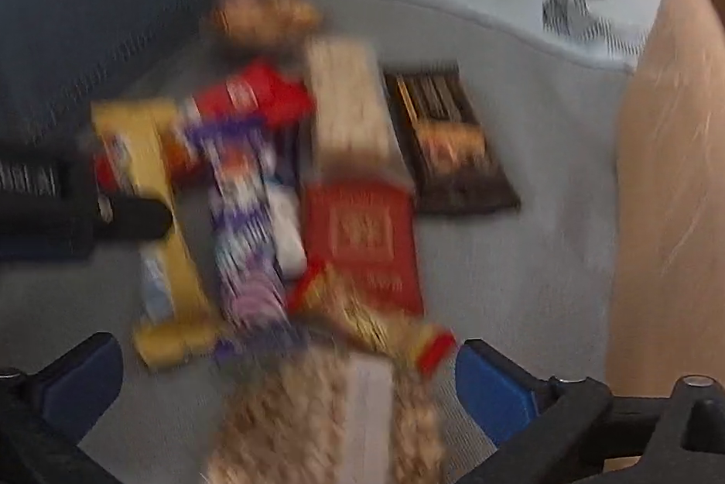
Would you mind estimating how wide the red packet at (357, 224) is?
a: 2.2cm b: 7.3cm c: 4.9cm d: 3.3cm

c

Depth reading at the red packet at (357, 224)?
a: 12.6cm b: 27.2cm

b

